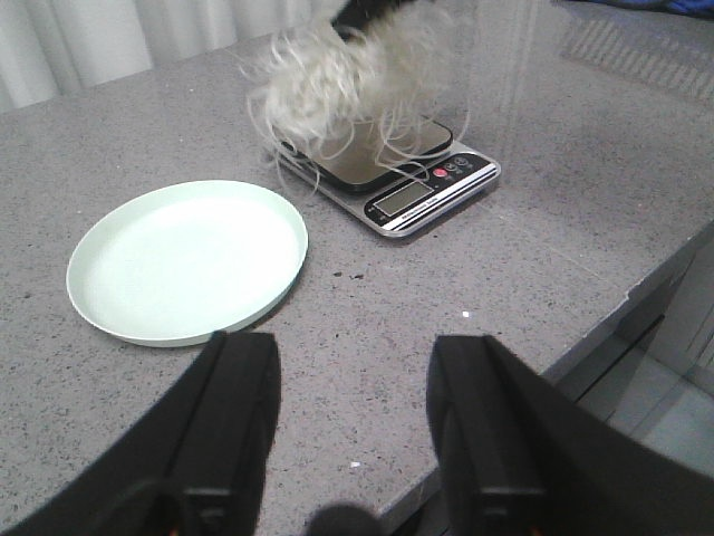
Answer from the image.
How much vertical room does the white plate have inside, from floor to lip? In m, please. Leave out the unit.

0.016

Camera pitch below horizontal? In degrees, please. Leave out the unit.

44

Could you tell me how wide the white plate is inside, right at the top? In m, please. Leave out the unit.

0.175

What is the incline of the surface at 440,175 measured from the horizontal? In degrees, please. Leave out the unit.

3

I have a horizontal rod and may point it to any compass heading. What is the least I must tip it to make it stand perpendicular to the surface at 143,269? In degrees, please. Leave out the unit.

89

